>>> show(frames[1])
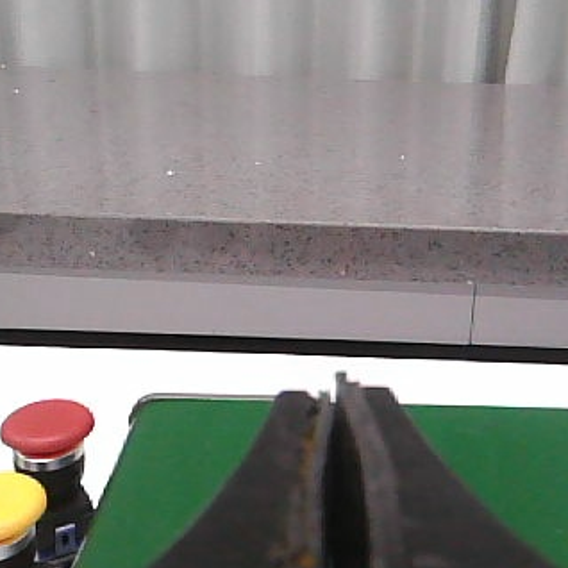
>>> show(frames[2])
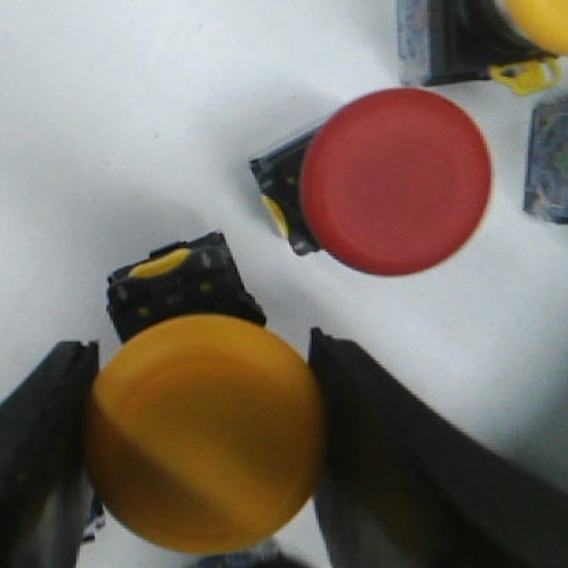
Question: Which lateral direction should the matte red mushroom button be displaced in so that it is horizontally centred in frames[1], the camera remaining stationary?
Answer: Right.

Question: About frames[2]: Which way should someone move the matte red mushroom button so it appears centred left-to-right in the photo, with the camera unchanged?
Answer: Left.

